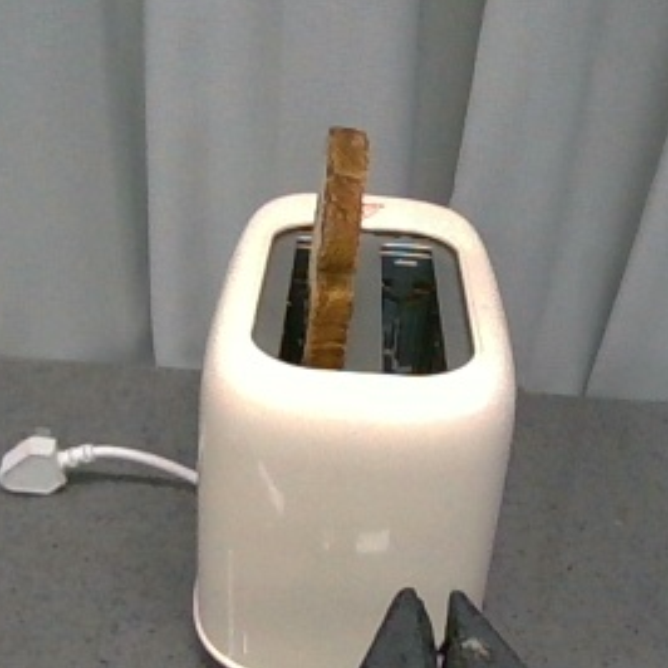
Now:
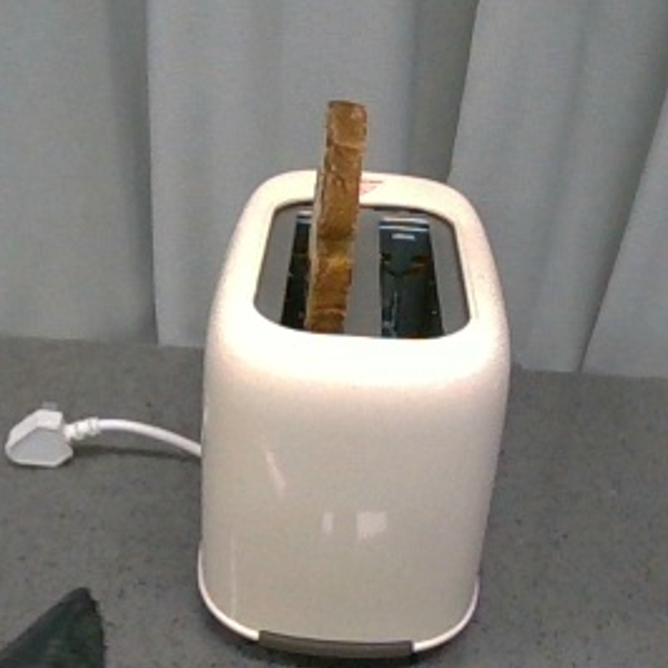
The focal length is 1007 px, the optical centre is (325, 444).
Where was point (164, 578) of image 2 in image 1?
[159, 612]
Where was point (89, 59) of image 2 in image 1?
[85, 76]
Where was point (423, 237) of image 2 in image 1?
[425, 263]
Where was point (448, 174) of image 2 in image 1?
[450, 195]
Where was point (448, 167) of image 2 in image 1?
[451, 187]
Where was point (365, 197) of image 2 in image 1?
[366, 221]
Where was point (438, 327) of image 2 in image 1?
[441, 359]
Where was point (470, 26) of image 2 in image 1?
[474, 45]
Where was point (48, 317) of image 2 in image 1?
[43, 337]
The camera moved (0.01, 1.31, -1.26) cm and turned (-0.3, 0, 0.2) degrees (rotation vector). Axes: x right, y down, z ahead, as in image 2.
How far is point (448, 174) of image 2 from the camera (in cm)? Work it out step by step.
In image 1: (450, 195)
Lens distortion: small
Without the rotation = (450, 195) rotated by (0.3, 0, -0.2) degrees = (449, 189)
Disparity in y = 189 - 174 = 15 px
Pixels from centre = 189 - 444 = -255 px
Depth = (focal length * move down - pixels from centre * move ahead) / disparity = (1007 * 1.31 - (-255) * (-1.26)) / 15 = (1319.17 - 321.3) / 15 = 997.87 / 15 = 66.5 cm
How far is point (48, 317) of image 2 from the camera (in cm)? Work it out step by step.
In image 1: (43, 337)
Lens distortion: small
Without the rotation = (43, 337) rotated by (0.3, 0, -0.2) degrees = (42, 333)
Disparity in y = 333 - 317 = 16 px
Pixels from centre = 333 - 444 = -111 px
Depth = (focal length * move down - pixels from centre * move ahead) / disparity = (1007 * 1.31 - (-111) * (-1.26)) / 16 = (1319.17 - 139.86) / 16 = 1179.31 / 16 = 73.7 cm
